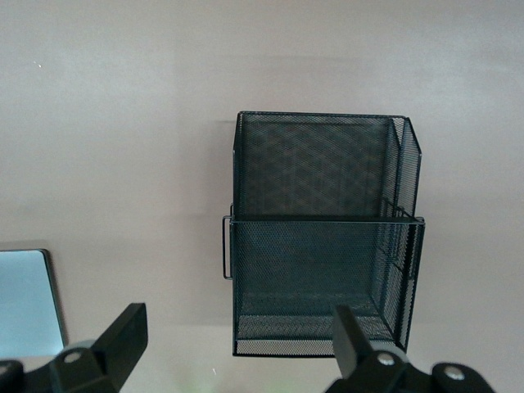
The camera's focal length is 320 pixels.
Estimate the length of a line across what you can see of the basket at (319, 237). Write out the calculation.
Real span ≈ 36.7 cm
Opposite edges: (319, 356), (327, 113)
Span in the image = √((327 - 319)² + (356 - 113)²) = 243 px
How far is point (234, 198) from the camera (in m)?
0.430
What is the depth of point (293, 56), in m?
0.493
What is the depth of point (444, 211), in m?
0.553
